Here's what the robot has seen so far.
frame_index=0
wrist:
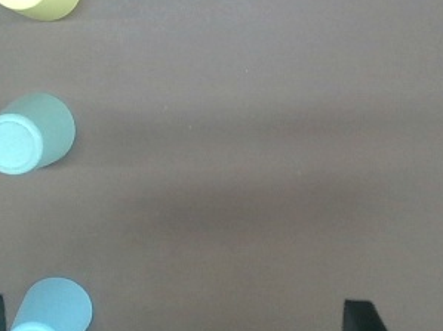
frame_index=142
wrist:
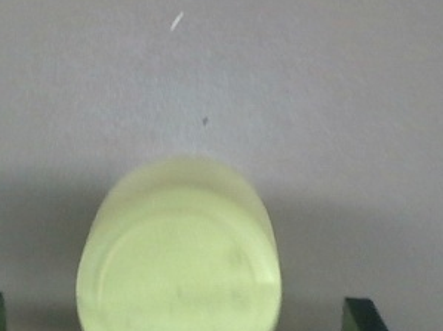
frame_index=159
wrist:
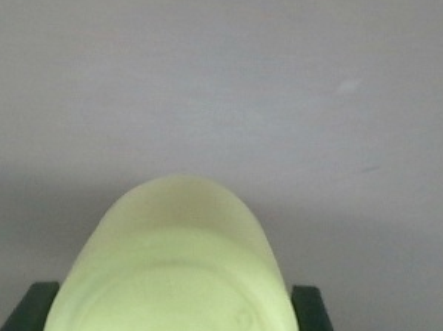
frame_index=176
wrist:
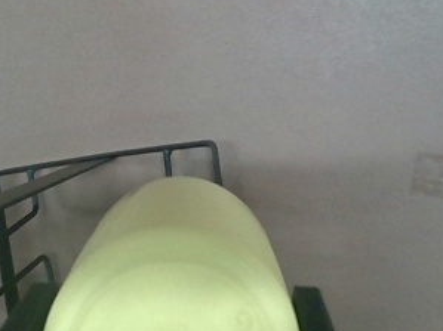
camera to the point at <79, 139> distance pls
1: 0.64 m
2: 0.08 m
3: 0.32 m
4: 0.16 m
3

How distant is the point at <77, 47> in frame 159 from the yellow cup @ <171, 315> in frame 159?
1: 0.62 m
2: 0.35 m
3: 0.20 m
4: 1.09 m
3

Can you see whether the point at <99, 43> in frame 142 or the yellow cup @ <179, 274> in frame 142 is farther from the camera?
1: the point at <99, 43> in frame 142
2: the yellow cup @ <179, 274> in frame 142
1

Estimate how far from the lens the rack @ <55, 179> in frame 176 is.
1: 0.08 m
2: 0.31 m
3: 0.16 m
2

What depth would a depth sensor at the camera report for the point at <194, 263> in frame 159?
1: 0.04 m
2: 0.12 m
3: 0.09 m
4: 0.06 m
2

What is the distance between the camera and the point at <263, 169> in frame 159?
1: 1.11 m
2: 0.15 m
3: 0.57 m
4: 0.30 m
4

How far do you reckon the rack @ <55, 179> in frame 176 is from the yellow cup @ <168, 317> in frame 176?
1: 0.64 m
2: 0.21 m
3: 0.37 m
2

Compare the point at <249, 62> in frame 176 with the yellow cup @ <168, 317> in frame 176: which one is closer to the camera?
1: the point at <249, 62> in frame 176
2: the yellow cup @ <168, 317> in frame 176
2

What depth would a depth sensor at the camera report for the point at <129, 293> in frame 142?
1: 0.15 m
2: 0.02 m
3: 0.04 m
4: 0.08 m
1

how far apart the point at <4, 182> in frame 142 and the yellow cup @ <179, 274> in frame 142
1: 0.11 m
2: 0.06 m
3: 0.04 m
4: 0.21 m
1

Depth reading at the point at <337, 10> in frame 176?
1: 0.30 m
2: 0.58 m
1

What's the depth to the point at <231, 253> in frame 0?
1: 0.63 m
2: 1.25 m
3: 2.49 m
1

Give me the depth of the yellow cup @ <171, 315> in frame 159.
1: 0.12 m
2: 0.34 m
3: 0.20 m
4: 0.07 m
1

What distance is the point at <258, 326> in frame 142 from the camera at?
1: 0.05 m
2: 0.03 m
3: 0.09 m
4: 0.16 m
4

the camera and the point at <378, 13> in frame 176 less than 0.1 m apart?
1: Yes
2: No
2

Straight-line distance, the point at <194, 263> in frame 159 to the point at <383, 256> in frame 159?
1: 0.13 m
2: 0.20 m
2

